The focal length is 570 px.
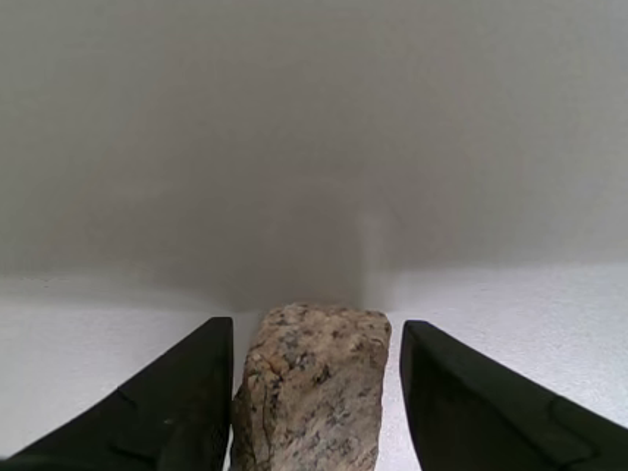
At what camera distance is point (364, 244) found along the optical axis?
0.118 m

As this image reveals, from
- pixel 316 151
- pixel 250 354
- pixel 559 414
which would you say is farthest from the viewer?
pixel 316 151

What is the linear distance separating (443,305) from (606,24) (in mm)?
62

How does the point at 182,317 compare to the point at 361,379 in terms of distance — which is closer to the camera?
the point at 361,379

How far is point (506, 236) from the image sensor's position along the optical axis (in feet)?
0.397

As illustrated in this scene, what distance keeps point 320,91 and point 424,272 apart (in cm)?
4.3

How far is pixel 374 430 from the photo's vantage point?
3.84 inches

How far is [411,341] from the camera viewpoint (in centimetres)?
10.1

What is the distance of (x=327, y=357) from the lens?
8.5cm

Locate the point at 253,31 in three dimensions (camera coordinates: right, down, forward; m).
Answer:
(-0.011, -0.038, 0.106)

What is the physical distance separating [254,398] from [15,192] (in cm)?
6.3

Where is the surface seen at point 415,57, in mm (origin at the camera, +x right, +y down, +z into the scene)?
(19, -33, 110)

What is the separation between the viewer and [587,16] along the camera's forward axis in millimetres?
112

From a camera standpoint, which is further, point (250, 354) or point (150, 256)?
point (150, 256)

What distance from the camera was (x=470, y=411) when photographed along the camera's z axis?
0.259ft

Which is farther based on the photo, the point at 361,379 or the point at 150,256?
the point at 150,256

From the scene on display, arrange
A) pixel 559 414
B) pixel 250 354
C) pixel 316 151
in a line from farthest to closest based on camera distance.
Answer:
pixel 316 151, pixel 250 354, pixel 559 414

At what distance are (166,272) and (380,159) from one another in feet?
0.159

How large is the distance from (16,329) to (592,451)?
0.342 ft

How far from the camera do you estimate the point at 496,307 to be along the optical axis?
0.409 ft

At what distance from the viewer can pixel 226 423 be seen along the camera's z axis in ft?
0.308

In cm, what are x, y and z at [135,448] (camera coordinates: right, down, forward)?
(-1.9, 2.2, 5.9)

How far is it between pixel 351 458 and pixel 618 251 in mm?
73
